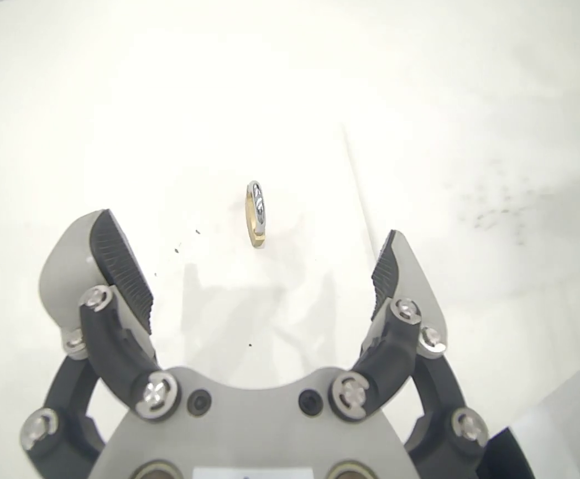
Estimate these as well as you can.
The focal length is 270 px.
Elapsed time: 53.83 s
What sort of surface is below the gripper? It is a plain, pale surface with some small dark specks and smudges.
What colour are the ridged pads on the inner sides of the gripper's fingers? The ridged pads are black.
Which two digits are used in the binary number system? 0 and 1
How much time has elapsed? The elapsed time is 53.83 seconds.
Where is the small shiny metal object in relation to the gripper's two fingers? It is lying on the surface, ahead of the gap between the two fingers.
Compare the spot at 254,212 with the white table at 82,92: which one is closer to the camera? spot at 254,212
